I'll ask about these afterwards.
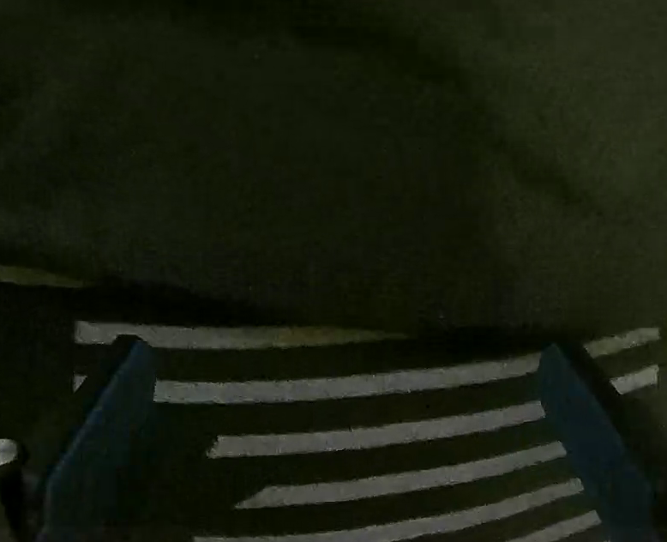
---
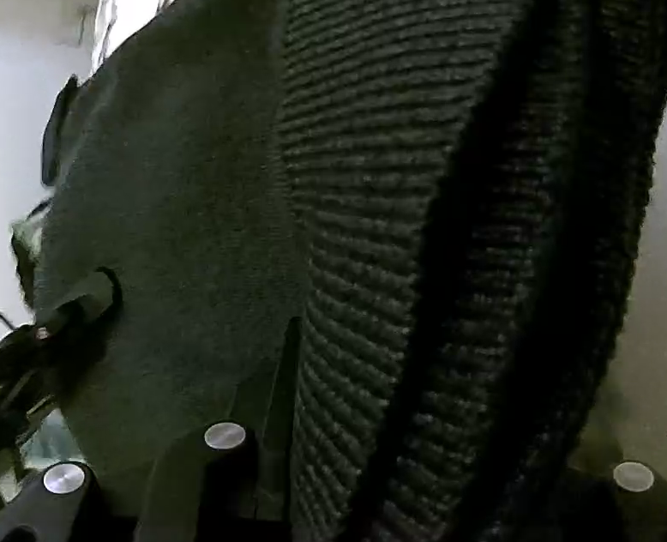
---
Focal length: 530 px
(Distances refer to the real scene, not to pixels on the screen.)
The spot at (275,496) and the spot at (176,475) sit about 16 mm from each other.
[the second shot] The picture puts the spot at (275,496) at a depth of 77 mm.
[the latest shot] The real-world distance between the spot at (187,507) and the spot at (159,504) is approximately 5 mm.
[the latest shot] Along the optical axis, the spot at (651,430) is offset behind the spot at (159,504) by 89 mm.
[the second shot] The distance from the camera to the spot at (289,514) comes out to 75 mm.
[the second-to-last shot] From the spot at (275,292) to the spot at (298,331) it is 17 mm.
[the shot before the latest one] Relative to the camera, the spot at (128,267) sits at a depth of 161 mm.
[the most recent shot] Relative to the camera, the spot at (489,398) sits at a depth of 56 mm.
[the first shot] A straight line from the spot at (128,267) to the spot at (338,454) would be 93 mm long.
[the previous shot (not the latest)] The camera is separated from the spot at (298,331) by 177 mm.
